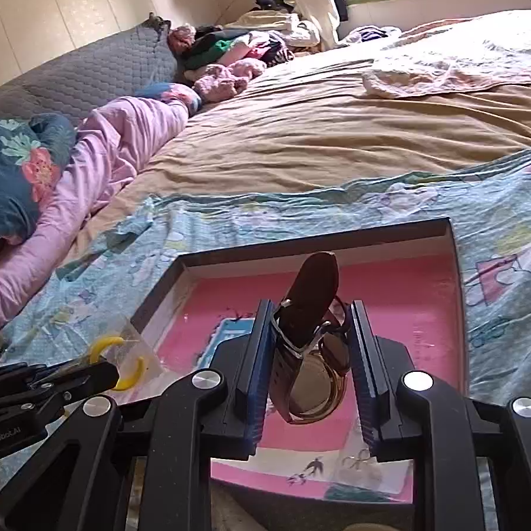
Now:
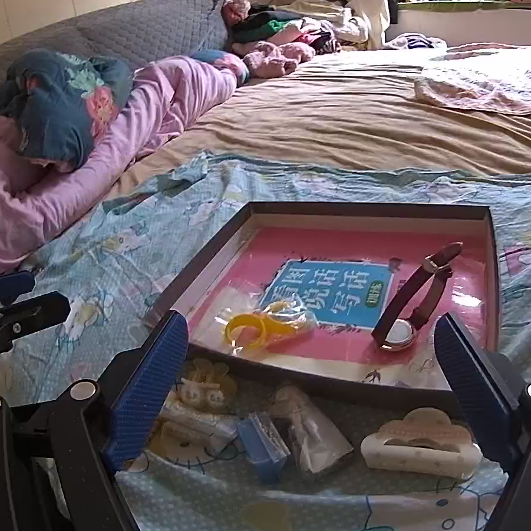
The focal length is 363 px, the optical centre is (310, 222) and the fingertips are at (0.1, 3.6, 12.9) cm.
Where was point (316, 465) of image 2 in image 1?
out of view
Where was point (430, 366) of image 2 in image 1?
[368, 457]
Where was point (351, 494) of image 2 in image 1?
out of view
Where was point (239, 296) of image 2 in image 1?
[170, 372]
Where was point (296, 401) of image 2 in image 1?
[221, 508]
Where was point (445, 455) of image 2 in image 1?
out of view
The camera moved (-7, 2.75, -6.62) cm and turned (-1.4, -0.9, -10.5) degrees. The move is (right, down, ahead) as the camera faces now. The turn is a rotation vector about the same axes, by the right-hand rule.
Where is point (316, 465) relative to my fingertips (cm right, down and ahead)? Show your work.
Match in image 1: out of view, so can't triangulate
Depth by eye ≈ 19.0 cm
Right of the camera ≈ 0.4 cm
Down from the camera ≈ 15.3 cm
From the fingertips = (right, down, depth) − fingertips = (0.4, 15.3, 19.0) − (0.1, 3.6, 12.9) = (0.3, 11.7, 6.1) cm
If I closed now, would that point be between the fingertips? no
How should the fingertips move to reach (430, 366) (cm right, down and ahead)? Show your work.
Match in image 1: (368, 457)
Lens distortion: too large to triangulate
Depth by eye ≈ 23.9 cm
Right of the camera ≈ 8.7 cm
Down from the camera ≈ 10.5 cm
From the fingertips = (right, down, depth) − fingertips = (8.7, 10.5, 23.9) − (0.1, 3.6, 12.9) = (8.6, 6.9, 11.0) cm
If I closed now, would that point be between the fingertips? no
